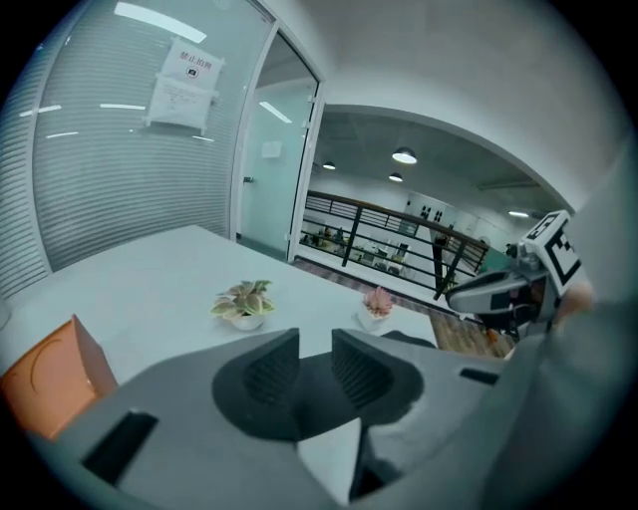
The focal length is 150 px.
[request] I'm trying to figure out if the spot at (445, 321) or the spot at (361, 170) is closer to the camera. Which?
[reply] Pretty sure it's the spot at (445, 321).
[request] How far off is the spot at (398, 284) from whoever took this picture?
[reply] About 1890 mm.
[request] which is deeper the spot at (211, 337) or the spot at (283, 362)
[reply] It's the spot at (211, 337).
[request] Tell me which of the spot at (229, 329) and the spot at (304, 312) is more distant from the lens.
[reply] The spot at (304, 312) is more distant.
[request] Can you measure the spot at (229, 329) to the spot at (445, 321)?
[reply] It comes to 2158 mm.
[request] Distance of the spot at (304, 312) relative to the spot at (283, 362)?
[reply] It comes to 228 mm.
